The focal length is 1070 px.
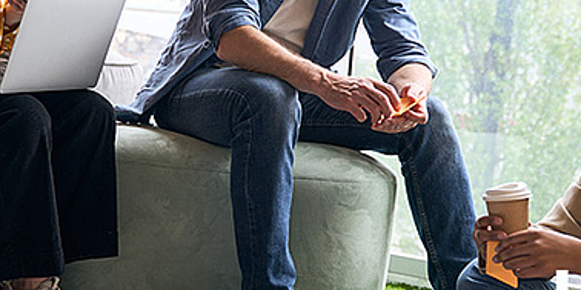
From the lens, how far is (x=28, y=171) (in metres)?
2.03

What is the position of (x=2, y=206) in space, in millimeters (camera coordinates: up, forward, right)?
(-117, 2012, -548)

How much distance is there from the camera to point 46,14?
199cm

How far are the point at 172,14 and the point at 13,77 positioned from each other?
58.0 inches

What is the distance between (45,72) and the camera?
209 cm

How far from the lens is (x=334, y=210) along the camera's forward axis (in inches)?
89.2

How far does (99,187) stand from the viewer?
2.21 metres

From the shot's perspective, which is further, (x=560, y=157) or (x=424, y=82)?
(x=560, y=157)

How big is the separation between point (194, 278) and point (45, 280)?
32cm

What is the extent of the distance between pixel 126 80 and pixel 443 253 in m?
1.08

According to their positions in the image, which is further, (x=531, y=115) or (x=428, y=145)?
(x=531, y=115)

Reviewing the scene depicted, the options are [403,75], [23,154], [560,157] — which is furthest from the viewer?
[560,157]

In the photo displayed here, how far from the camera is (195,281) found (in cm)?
230

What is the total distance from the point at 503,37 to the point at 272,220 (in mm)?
1100

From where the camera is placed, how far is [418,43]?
8.19ft

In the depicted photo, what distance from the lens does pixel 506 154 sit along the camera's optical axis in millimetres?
2965

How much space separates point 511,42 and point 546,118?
0.23 metres

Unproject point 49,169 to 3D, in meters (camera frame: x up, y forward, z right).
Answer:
(-0.05, 2.05, -0.47)

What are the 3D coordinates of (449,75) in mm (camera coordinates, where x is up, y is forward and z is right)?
(195, 3012, 445)

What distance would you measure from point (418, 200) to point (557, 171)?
721 millimetres

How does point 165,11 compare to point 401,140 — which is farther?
point 165,11

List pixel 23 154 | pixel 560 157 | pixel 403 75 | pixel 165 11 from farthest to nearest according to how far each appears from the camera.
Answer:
1. pixel 165 11
2. pixel 560 157
3. pixel 403 75
4. pixel 23 154

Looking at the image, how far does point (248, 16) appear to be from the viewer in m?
2.26
